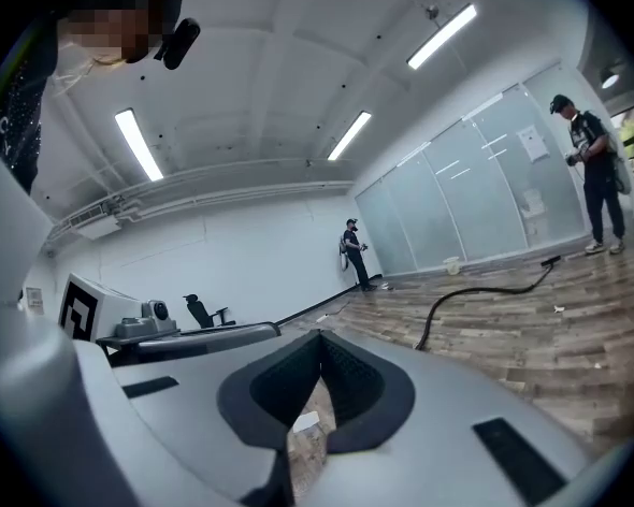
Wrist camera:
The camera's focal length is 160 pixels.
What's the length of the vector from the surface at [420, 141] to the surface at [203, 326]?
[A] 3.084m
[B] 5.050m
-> [B]
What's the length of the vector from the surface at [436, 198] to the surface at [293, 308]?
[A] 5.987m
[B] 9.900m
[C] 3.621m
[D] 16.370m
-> [C]
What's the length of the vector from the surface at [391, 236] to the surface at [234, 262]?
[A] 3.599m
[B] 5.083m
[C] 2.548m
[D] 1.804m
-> [A]
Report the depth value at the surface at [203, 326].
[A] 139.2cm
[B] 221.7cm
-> [B]
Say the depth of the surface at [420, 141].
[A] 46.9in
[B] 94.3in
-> [B]
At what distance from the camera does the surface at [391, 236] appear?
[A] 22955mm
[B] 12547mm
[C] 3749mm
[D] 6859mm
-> [C]
